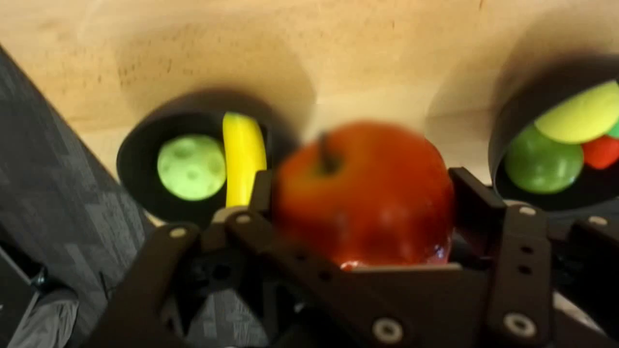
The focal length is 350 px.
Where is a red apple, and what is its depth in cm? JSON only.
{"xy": [366, 209], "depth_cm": 12.7}
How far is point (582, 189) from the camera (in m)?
0.37
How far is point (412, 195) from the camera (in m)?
0.13
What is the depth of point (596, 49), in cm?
30.2
